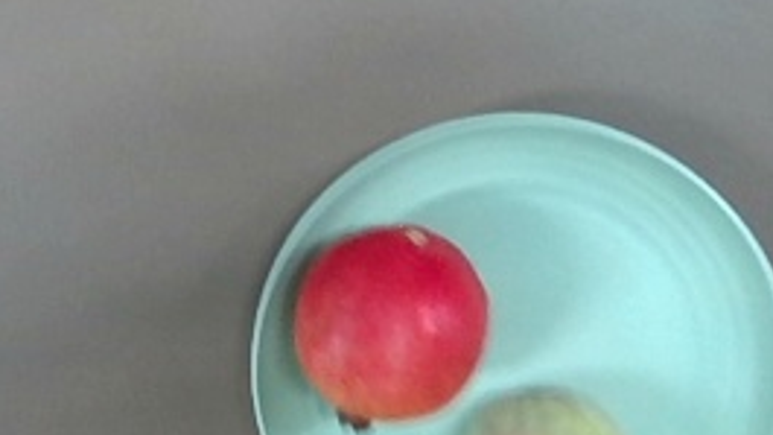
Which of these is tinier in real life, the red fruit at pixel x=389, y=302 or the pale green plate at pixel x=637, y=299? red fruit
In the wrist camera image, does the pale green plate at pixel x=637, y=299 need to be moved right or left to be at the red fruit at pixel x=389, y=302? left
